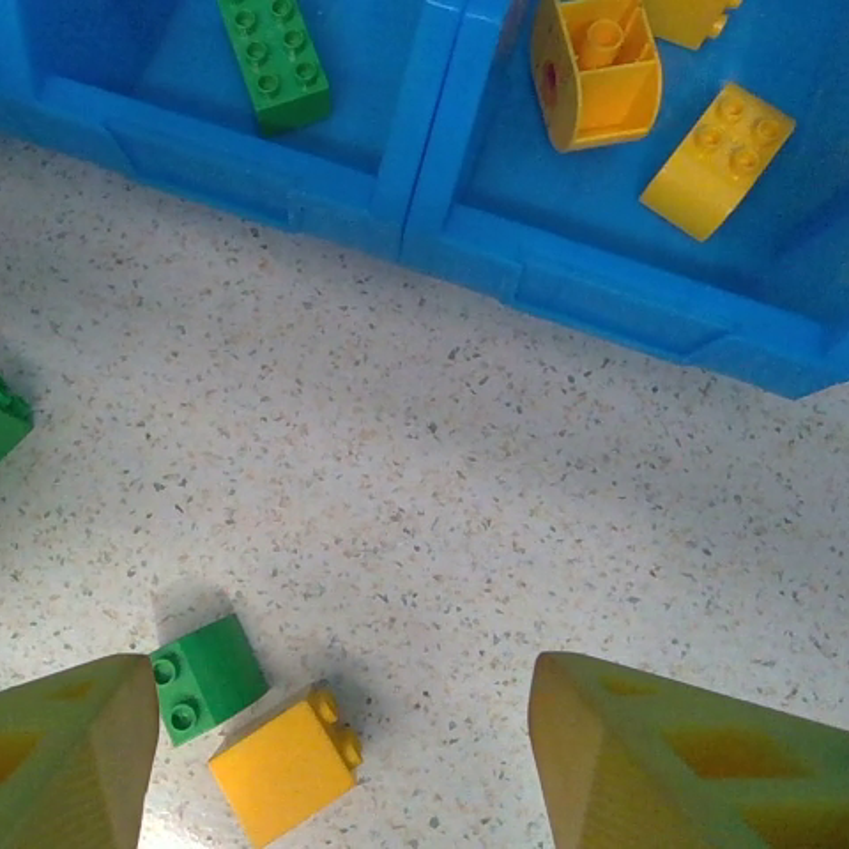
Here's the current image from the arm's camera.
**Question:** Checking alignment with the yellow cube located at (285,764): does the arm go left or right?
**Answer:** left

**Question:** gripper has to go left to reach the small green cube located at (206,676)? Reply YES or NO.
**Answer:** YES

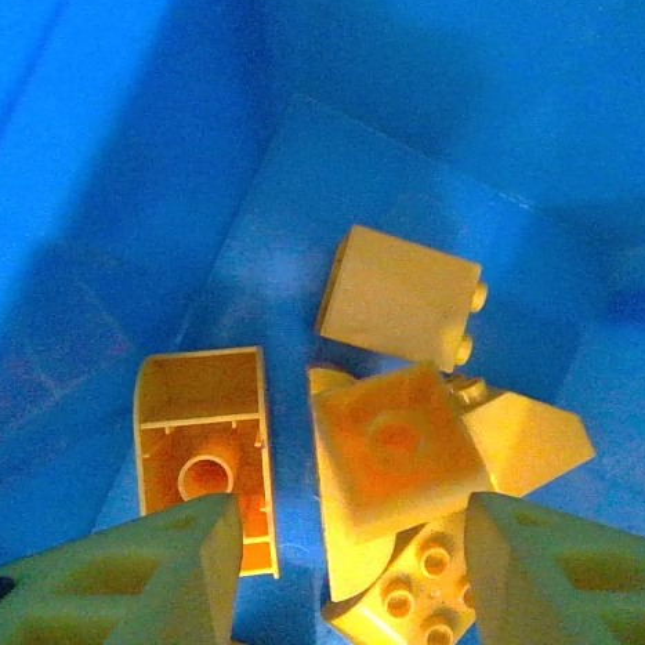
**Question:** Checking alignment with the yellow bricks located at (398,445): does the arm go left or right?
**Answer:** right

